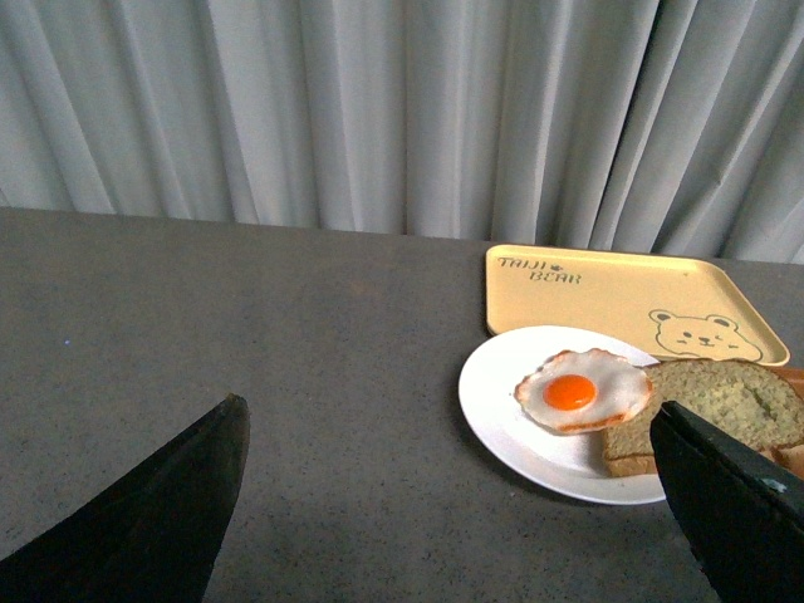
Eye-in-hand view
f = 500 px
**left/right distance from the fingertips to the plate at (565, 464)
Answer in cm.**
right: 11.9

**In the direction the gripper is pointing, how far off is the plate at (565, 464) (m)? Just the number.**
0.197

